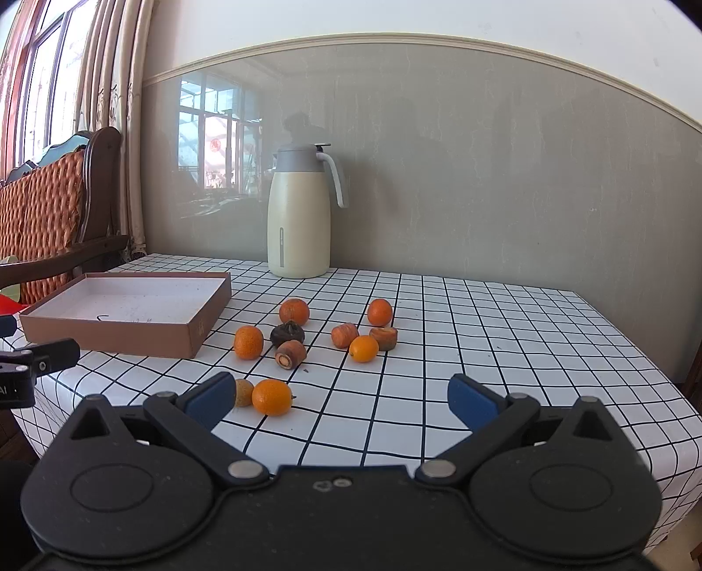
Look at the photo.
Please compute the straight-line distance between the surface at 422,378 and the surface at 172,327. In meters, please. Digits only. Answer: 0.292
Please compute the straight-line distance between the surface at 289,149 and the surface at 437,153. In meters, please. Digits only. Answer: 0.320
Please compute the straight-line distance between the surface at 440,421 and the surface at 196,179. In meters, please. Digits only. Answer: 0.838
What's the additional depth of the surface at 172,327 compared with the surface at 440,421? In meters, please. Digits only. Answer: 0.066
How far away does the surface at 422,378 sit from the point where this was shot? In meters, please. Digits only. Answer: 0.348
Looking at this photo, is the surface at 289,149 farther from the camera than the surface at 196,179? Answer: No
